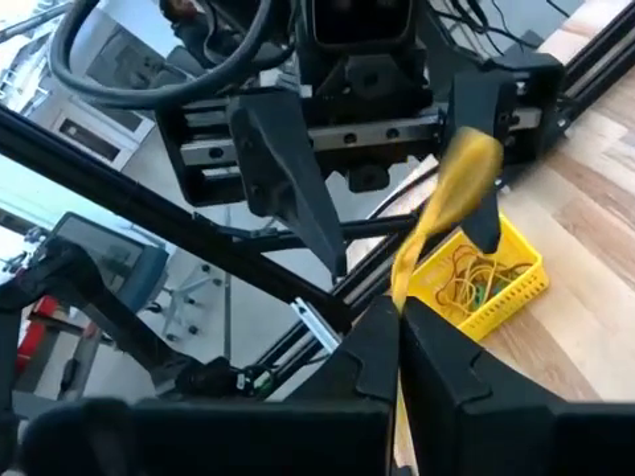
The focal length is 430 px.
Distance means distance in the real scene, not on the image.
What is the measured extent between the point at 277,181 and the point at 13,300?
576 mm

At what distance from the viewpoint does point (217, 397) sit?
72.9cm

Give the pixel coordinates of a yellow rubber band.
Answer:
(463, 172)

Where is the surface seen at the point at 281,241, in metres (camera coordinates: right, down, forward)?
(-0.046, 0.004, 0.574)

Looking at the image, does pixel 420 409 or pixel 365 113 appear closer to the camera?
pixel 420 409

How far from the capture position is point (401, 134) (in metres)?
0.203

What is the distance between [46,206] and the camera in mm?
3687

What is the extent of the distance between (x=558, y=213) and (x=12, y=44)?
501.3 centimetres

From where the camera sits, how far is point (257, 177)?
192 millimetres

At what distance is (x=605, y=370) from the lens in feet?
1.218

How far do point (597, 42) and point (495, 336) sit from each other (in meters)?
0.420

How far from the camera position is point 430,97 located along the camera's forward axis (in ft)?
0.654

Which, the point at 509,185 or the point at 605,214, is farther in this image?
the point at 509,185

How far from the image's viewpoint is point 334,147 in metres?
0.207

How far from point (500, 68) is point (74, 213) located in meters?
3.594

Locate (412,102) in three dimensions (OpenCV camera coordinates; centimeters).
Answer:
(4.5, -6.4, 20.0)

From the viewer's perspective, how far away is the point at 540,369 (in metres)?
0.417

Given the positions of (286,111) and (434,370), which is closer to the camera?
(434,370)
